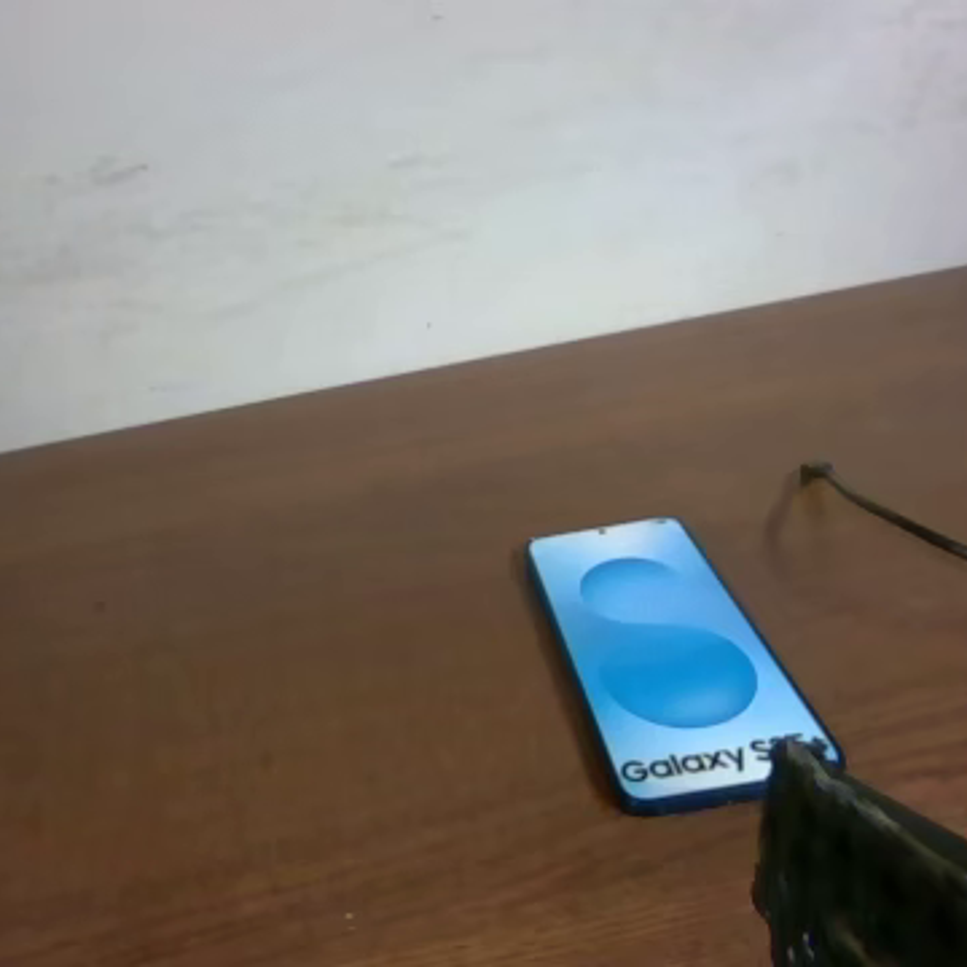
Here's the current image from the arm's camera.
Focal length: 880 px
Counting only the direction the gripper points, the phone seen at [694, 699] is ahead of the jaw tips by 18.2 centimetres.
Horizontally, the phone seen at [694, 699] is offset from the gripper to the right.
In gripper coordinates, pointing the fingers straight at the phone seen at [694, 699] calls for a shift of 12.1 centimetres right and 13.9 centimetres down.
